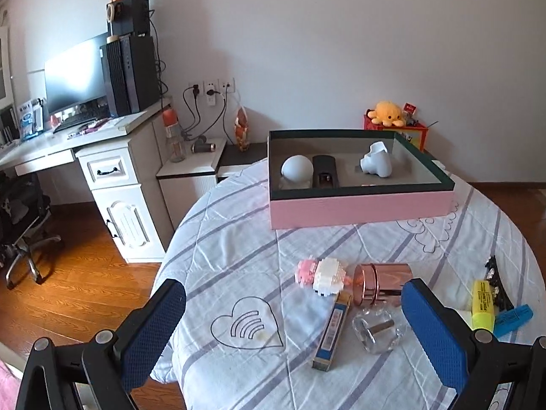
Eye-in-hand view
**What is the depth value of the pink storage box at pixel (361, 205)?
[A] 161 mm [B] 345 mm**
[B]

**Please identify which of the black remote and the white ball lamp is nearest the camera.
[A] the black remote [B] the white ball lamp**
[B]

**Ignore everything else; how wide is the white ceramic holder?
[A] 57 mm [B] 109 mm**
[A]

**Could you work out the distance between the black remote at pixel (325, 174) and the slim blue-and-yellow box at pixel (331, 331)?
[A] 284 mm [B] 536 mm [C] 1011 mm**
[A]

